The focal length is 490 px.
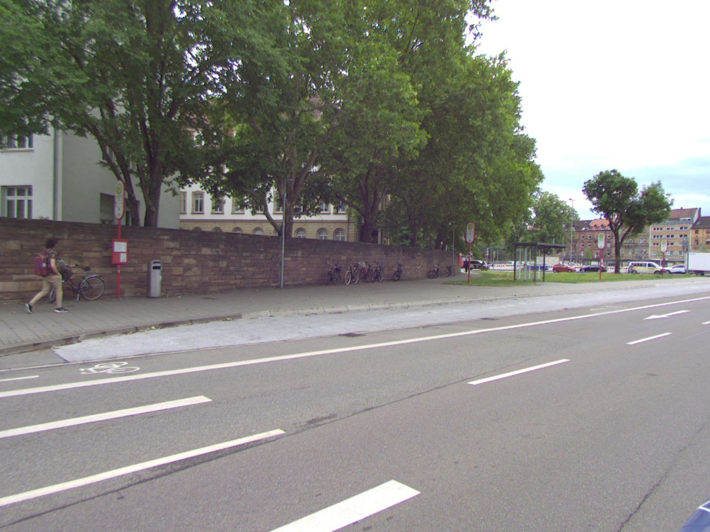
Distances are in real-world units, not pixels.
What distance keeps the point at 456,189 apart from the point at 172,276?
17.1 m

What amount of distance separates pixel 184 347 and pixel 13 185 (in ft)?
59.0

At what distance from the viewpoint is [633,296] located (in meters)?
26.3

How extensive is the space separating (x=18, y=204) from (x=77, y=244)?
592 inches

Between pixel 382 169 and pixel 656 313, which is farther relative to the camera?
pixel 382 169

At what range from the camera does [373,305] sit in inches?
653

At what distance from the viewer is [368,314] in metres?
15.1

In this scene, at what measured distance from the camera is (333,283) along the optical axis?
25005 mm

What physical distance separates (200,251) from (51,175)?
8.89m

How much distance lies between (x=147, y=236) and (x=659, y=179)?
5421 cm

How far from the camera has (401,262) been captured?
1292 inches

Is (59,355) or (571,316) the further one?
(571,316)

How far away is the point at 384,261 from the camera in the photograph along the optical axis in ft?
99.2

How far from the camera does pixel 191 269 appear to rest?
681 inches

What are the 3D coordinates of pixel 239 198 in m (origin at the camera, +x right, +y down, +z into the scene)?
(-6.99, -3.88, 29.02)

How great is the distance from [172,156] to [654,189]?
50832 mm

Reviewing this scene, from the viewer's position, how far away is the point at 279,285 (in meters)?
21.2

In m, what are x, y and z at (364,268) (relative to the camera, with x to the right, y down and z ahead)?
(0.51, 0.15, 27.56)

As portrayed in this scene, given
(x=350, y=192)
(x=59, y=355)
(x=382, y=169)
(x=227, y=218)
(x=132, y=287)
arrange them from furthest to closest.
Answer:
(x=227, y=218)
(x=350, y=192)
(x=382, y=169)
(x=132, y=287)
(x=59, y=355)

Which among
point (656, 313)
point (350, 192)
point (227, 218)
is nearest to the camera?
point (656, 313)

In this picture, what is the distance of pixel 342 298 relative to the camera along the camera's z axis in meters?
17.4

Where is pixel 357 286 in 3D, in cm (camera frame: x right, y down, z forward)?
(10, 94, 2391)

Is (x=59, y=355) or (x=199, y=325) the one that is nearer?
(x=59, y=355)
